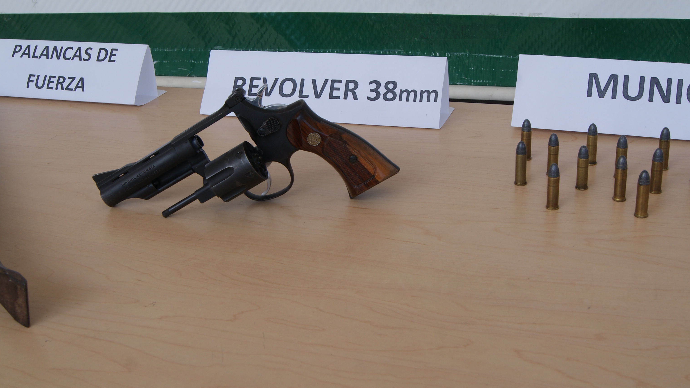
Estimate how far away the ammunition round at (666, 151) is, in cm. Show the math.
Opposite edges: (667, 127), (664, 170)
Real size ~ 3.8 cm
Apparent size = sqrt((667 - 664)**2 + (170 - 127)**2) = 43 px
Focal length ~ 800 px
Depth = focal length * real size / apparent size = 800 * 3.8 / 43 = 70.7 cm
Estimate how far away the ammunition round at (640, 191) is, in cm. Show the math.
Opposite edges: (645, 170), (640, 218)
Real size ~ 3.8 cm
Apparent size = sqrt((645 - 640)**2 + (218 - 170)**2) = 48 px
Depth = focal length * real size / apparent size = 800 * 3.8 / 48 = 63.3 cm
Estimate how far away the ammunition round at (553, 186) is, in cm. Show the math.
Opposite edges: (553, 163), (552, 210)
Real size ~ 3.8 cm
Apparent size = sqrt((553 - 552)**2 + (210 - 163)**2) = 47 px
Depth = focal length * real size / apparent size = 800 * 3.8 / 47 = 64.7 cm
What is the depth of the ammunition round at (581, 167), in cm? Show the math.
Opposite edges: (583, 145), (581, 189)
Real size ~ 3.8 cm
Apparent size = sqrt((583 - 581)**2 + (189 - 145)**2) = 44 px
Depth = focal length * real size / apparent size = 800 * 3.8 / 44 = 69.1 cm
